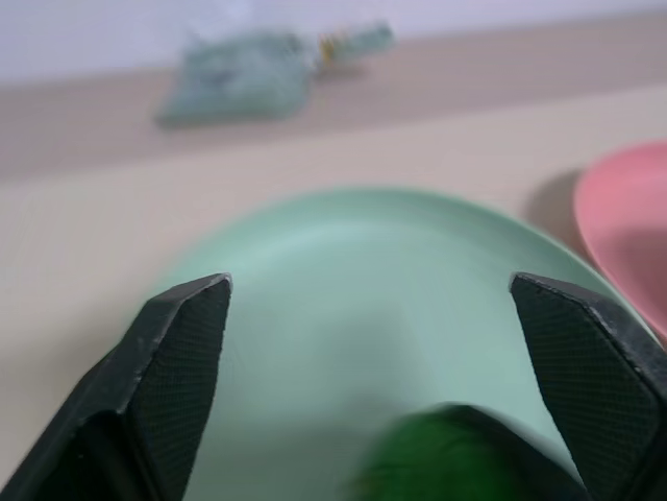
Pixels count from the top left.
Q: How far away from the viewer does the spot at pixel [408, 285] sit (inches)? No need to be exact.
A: 8 inches
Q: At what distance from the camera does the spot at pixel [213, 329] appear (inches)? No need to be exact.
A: 4 inches
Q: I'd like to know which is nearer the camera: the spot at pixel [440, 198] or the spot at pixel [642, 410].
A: the spot at pixel [642, 410]
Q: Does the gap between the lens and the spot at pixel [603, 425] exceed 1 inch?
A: yes
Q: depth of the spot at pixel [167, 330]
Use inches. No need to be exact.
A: 3 inches
